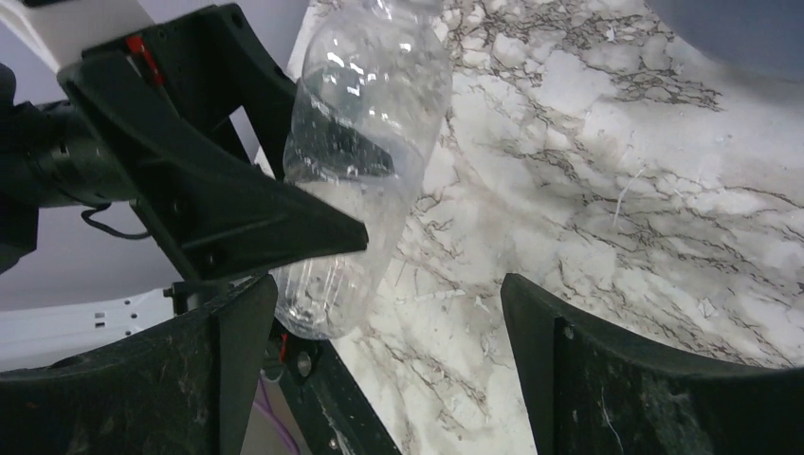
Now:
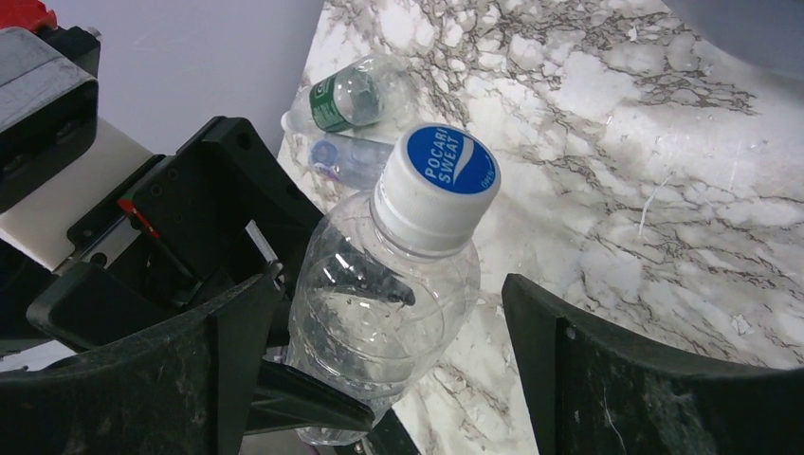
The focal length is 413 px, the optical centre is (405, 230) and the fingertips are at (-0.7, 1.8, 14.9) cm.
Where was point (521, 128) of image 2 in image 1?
[503, 123]
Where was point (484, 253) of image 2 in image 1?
[464, 245]
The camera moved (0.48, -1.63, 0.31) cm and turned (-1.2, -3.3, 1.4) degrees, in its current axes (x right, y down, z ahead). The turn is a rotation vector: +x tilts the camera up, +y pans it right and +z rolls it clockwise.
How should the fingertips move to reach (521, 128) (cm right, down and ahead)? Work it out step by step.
In image 1: (503, 123)
Lens distortion: small
Corrected for the turn = (503, 123) rotated by (1.2, 3.3, -1.4) degrees = (526, 109)
Parallax in y = 109 − 128 = -19 px
Pixels from centre = 109 − 230 = -121 px
Depth = (focal length × move down − pixels from centre × move ahead) / parallax = (413 × (-1.63) − (-121) × 0.31) / (-19) = (-673.19 − (-37.51)) / (-19) = -635.68 / (-19) = 33.5 cm
Right of the camera = (x − centre x) × depth / focal length = (521 − 405) × 33.5 / 413 = 9.4 cm
Down from the camera = (y − centre y) × depth / focal length = (128 − 230) × 33.5 / 413 = -8.3 cm
Offset = (right, down, depth) − fingertips = (9.4, -8.3, 33.5) − (-0.7, 1.8, 14.9) = (10.1, -10.1, 18.6) cm
Between the fingers? no
